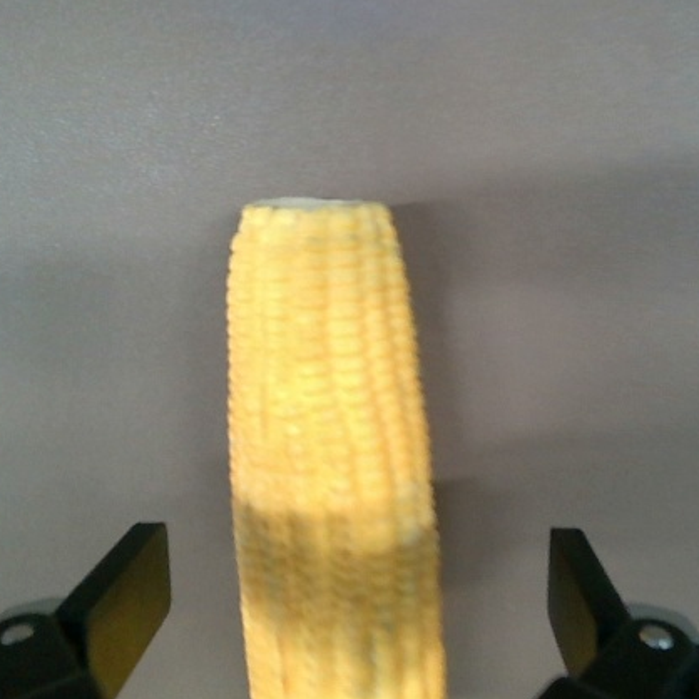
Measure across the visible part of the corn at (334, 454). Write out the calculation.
True size ≈ 4.3 cm
Edge pixels: (232, 462), (428, 447)
Apparent size = √((428 − 232)² + (462 − 447)²) = 197 px
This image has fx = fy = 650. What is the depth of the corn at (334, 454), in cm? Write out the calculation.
Depth = focal length × true size / apparent size = 650 × 4.3 / 197 = 14.2 cm
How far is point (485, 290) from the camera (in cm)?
17.4
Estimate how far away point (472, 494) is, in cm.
18.5
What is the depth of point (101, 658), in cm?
11.6
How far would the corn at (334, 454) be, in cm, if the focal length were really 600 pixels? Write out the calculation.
Depth = focal length × true size / apparent size = 600 × 4.3 / 197 = 13.1 cm
